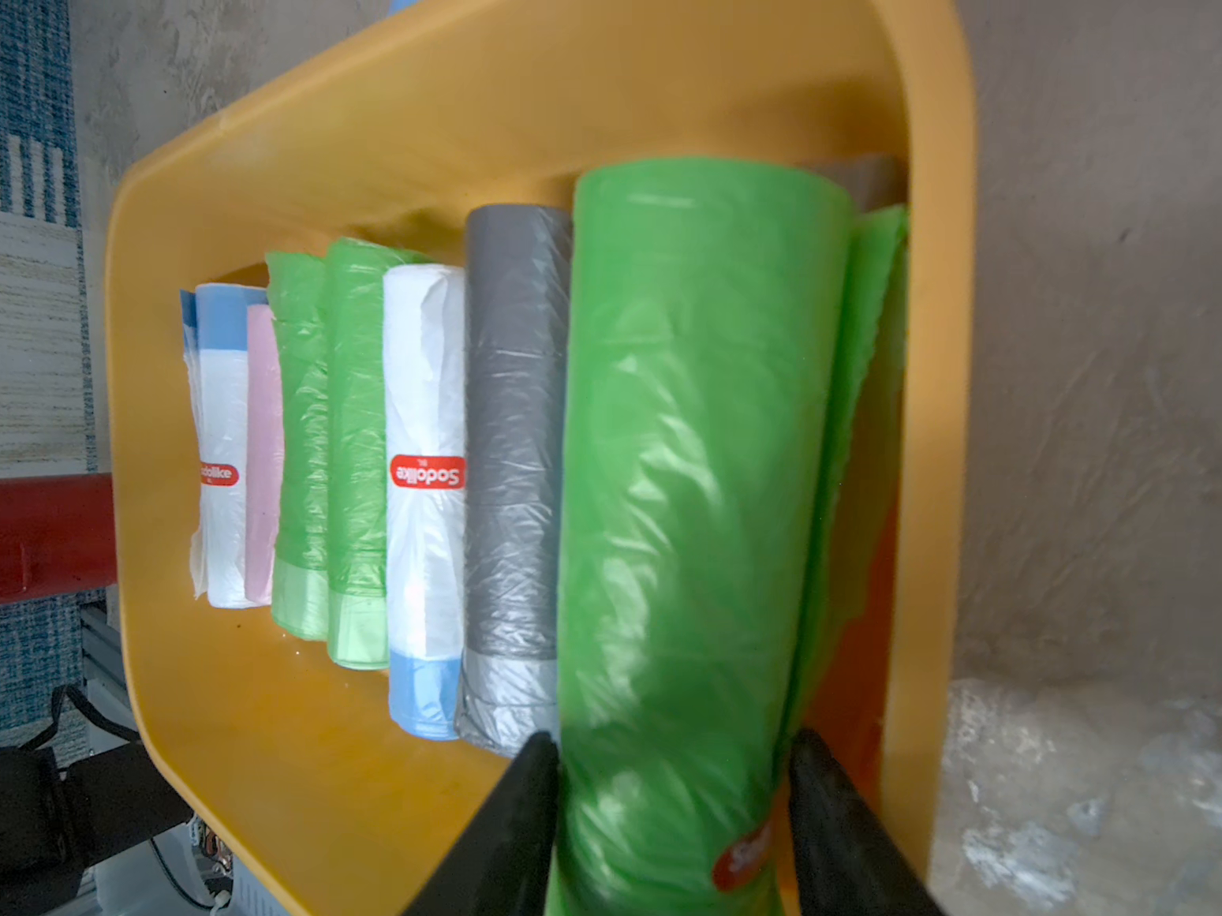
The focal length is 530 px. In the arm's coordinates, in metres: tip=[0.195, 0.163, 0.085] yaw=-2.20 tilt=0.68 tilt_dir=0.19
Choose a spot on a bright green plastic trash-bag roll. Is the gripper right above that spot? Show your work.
Bright green plastic trash-bag roll: pixel (711, 244)
Spot straight below the gripper: (675, 773)
Gap right in the image ~ 0.013 m
Gap up in the image ~ 0.081 m
Image right, in the arm's axes = (cos(yaw), sin(yaw)) = (cos(-2.20), sin(-2.20)) = (-0.589, -0.808)
Image up, in the arm's axes = (-sin(yaw), cos(yaw)) = (0.808, -0.589)
Move = gap right * image right + gap up * image up = 0.013 * (-0.589, -0.808) + 0.081 * (0.808, -0.589) = (0.058, -0.058) m
New position = tip + move = (0.195, 0.163) + (0.058, -0.058) = (0.253, 0.105) m
Length of the move = sqrt(0.058**2 + (-0.058)**2) = 0.082 m
Lined up (within 0.02 m)? 0.082 >= 0.02, so no
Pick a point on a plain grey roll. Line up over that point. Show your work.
Plain grey roll: pixel (517, 238)
Spot straight below the gripper: (675, 773)
Gap right in the image ~ -0.067 m
Gap up in the image ~ 0.109 m
Image right, in the arm's axes = (cos(yaw), sin(yaw)) = (cos(-2.20), sin(-2.20)) = (-0.589, -0.808)
Image up, in the arm's axes = (-sin(yaw), cos(yaw)) = (0.808, -0.589)
Move = gap right * image right + gap up * image up = -0.067 * (-0.589, -0.808) + 0.109 * (0.808, -0.589) = (0.128, -0.010) m
New position = tip + move = (0.195, 0.163) + (0.128, -0.010) = (0.323, 0.153) m
Length of the move = sqrt(0.128**2 + (-0.010)**2) = 0.128 m
Lined up before moving (within 0.02 m)? 0.128 >= 0.02, so no
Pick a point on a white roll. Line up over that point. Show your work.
White roll: pixel (422, 290)
Spot straight below the gripper: (675, 773)
Gap right in the image ~ -0.109 m
Gap up in the image ~ 0.102 m
Image right, in the arm's axes = (cos(yaw), sin(yaw)) = (cos(-2.20), sin(-2.20)) = (-0.589, -0.808)
Image up, in the arm's axes = (-sin(yaw), cos(yaw)) = (0.808, -0.589)
Move = gap right * image right + gap up * image up = -0.109 * (-0.589, -0.808) + 0.102 * (0.808, -0.589) = (0.147, 0.028) m
New position = tip + move = (0.195, 0.163) + (0.147, 0.028) = (0.342, 0.191) m
Length of the move = sqrt(0.147**2 + 0.028**2) = 0.150 m
Lined up before moving (within 0.02 m)? 0.150 >= 0.02, so no
